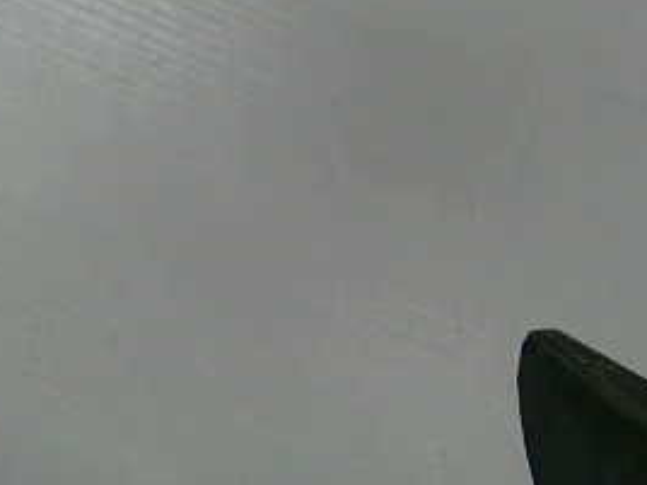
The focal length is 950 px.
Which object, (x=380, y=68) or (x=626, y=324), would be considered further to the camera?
(x=626, y=324)

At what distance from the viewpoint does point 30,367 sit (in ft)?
0.949

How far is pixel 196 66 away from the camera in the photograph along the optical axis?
0.991ft

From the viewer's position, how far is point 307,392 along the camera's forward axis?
0.313m

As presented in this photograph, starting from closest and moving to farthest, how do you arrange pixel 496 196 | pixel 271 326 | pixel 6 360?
pixel 6 360 → pixel 271 326 → pixel 496 196

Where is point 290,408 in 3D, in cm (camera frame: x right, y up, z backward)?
(-1.1, -5.5, -31.2)

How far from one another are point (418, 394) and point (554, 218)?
78 millimetres

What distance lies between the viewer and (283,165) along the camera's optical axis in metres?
0.310

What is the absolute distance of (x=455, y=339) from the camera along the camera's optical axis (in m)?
0.327

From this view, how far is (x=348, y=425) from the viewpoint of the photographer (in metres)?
0.317

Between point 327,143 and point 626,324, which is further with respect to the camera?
point 626,324

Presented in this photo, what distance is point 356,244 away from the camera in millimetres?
317

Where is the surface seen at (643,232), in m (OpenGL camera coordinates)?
(0.114, 0.003, -0.346)

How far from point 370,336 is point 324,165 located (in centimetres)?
5.9

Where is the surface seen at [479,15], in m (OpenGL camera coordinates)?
(0.053, 0.078, -0.328)

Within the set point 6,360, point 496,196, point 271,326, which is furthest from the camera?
point 496,196

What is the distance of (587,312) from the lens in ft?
1.116

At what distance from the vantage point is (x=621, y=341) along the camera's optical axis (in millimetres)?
344

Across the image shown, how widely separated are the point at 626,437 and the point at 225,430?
21.2cm

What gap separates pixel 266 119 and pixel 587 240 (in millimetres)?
123

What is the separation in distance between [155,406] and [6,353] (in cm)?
5.0

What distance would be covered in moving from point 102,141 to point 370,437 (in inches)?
5.20

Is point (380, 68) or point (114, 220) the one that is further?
point (380, 68)
